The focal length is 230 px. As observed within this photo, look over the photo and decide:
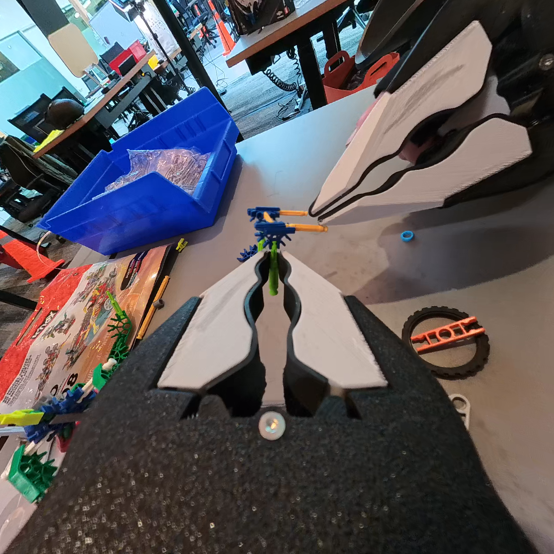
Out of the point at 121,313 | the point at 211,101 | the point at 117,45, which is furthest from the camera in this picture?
the point at 117,45

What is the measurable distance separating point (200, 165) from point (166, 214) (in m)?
0.121

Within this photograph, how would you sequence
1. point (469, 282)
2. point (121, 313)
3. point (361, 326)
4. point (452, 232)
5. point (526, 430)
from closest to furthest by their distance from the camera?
1. point (361, 326)
2. point (526, 430)
3. point (469, 282)
4. point (452, 232)
5. point (121, 313)

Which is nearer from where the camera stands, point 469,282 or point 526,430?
point 526,430

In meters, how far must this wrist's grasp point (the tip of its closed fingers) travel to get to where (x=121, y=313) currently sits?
0.225

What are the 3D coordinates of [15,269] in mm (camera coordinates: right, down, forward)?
(-3648, -111, 3245)

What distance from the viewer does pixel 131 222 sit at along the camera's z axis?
0.343 m

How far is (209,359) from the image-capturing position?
0.070 metres

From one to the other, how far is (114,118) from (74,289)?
2.029 meters

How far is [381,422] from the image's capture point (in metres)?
0.056

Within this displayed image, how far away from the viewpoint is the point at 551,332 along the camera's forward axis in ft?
0.430

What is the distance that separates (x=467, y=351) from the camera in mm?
143

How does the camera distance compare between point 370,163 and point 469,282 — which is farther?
point 469,282

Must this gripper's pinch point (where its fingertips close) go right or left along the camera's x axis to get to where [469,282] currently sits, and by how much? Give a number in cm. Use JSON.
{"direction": "right", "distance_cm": 13.4}

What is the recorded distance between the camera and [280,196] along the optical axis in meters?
0.306

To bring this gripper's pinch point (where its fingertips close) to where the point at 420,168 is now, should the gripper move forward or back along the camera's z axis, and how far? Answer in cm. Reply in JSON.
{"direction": "back", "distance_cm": 3.4}

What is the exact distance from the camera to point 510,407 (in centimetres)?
12.3

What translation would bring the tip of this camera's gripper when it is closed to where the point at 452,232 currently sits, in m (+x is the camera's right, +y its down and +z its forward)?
(0.139, -0.020, 0.033)

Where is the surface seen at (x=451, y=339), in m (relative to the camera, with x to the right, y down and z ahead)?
(0.106, 0.038, 0.141)

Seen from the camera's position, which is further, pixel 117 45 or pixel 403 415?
pixel 117 45

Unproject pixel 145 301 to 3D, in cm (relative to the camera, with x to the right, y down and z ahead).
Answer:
(-16.5, 3.1, 29.1)

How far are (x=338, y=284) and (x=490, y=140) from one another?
127 mm

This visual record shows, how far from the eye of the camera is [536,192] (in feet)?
0.567

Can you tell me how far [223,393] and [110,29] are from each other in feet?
20.956

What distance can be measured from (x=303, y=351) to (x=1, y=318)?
3991 millimetres

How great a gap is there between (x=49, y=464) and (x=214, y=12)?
6.224 m

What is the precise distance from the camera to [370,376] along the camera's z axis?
65 mm
